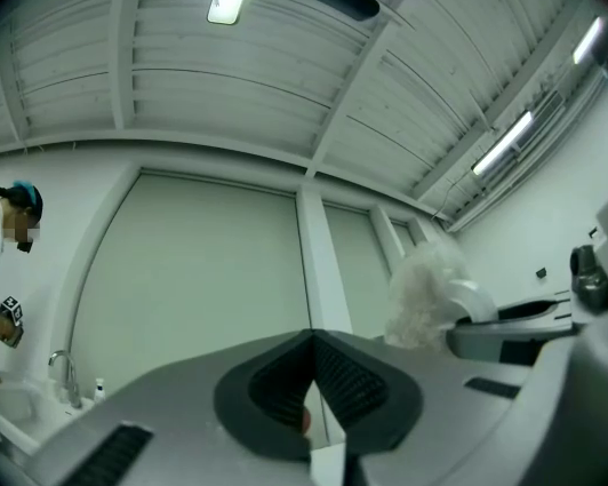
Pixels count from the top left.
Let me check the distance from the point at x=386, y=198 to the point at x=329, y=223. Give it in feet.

3.8 feet

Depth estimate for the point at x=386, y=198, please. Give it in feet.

7.6 feet

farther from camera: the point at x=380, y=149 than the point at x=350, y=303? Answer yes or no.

yes

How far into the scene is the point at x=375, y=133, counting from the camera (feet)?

5.2 feet

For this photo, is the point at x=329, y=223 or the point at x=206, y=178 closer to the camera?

the point at x=206, y=178

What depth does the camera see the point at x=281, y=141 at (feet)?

5.2 feet

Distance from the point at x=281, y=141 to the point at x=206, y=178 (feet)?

2.7 feet

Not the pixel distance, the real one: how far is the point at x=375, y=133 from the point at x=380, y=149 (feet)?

0.7 feet

